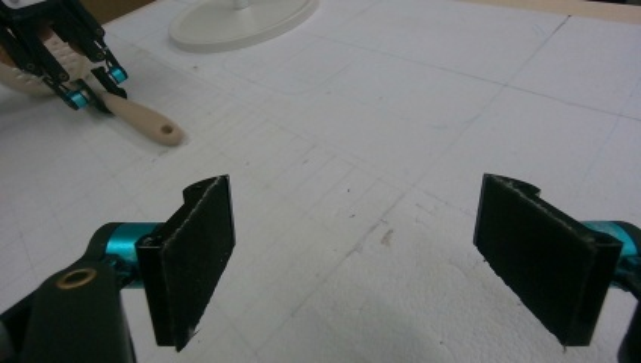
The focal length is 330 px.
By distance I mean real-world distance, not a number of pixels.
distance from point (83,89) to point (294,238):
27.0cm
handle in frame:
yes
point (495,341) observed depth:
13.6cm
